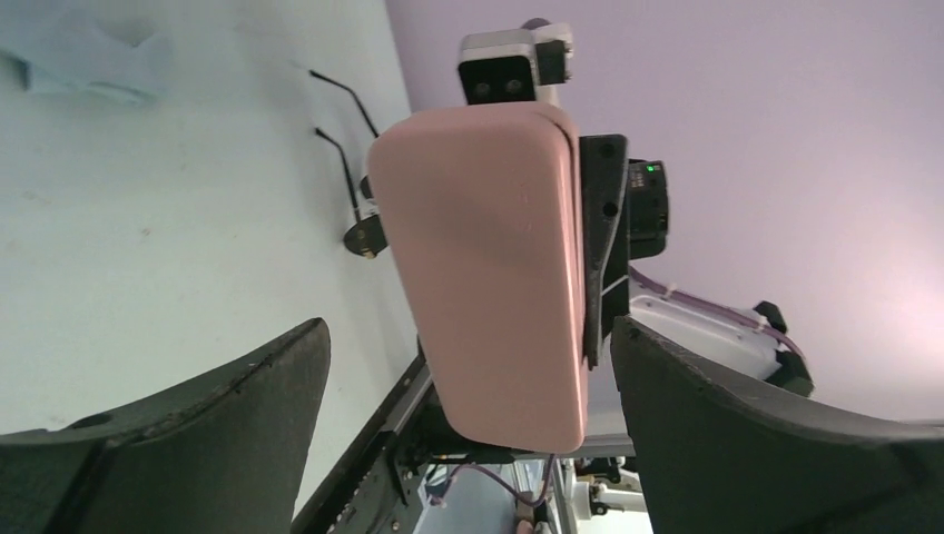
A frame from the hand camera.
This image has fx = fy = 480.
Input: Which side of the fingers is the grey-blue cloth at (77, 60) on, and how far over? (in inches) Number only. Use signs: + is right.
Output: -8.3
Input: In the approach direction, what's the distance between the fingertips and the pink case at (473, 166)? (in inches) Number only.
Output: 1.7
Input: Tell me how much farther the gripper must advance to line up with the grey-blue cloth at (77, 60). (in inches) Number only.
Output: 6.5
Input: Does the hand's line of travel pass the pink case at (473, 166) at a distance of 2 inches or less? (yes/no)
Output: Yes
